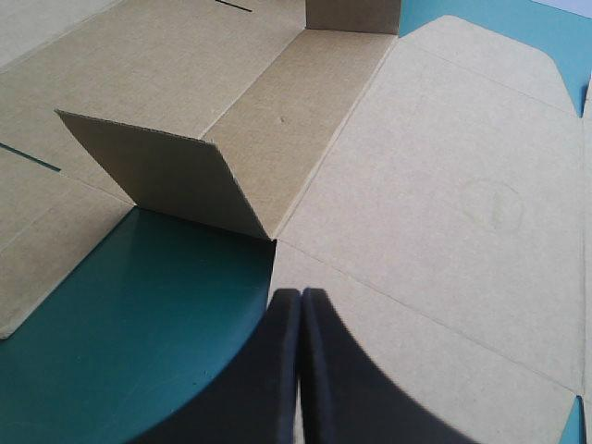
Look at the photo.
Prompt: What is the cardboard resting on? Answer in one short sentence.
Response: The cardboard is resting on a green-teal surface.

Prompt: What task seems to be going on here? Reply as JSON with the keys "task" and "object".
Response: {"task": "folding or unfolding a box", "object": "flat cardboard box with creased panels"}

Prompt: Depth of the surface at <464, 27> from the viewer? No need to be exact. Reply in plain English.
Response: Measured from the camera, the surface at <464, 27> is 52 centimetres away.

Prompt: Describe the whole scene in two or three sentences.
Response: A partly unfolded piece of brown cardboard, creased into several panels, lies on a dark green and teal surface. One short flap stands up near the middle and another is raised at the top. Dark gripper fingers reach in from the bottom edge.

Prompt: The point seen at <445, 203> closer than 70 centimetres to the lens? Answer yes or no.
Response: Yes

